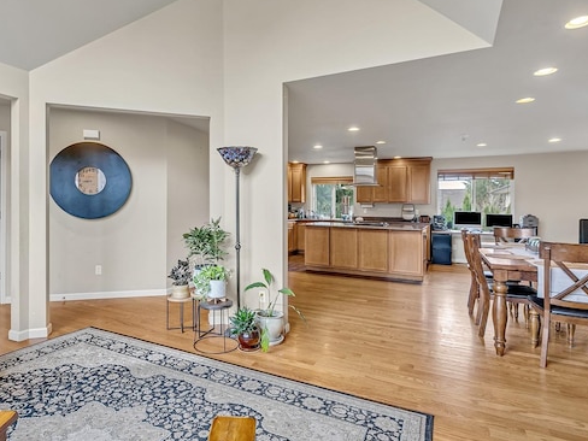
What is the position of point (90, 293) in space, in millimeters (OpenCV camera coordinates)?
(-2684, 960, 4361)

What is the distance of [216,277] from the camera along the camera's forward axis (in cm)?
313

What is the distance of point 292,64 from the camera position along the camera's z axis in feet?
10.8

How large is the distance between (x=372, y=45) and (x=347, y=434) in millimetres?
2807

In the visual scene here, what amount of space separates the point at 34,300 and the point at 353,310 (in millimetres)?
3368

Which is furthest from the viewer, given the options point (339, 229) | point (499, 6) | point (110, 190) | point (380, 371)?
point (339, 229)

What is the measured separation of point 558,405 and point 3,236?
5592 millimetres

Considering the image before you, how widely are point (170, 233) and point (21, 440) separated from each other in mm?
3196

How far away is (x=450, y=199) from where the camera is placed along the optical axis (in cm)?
840

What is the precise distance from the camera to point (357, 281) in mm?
5974

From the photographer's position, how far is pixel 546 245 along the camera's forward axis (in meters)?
2.86

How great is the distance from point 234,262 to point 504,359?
8.07ft

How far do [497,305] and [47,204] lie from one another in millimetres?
4119

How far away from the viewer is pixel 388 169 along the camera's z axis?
8.38 meters

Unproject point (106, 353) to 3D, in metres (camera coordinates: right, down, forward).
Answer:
(-1.54, 1.09, 2.72)

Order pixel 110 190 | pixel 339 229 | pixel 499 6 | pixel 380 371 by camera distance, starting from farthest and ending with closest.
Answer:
pixel 339 229, pixel 110 190, pixel 380 371, pixel 499 6

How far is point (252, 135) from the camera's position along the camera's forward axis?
11.4 ft

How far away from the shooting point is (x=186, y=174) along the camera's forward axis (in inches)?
191

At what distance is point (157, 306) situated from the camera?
4.15 meters

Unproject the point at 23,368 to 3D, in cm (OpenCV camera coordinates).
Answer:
(-202, 110, 241)

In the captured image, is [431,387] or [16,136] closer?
[431,387]

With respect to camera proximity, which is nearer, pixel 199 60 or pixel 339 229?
pixel 199 60

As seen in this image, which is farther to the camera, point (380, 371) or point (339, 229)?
point (339, 229)
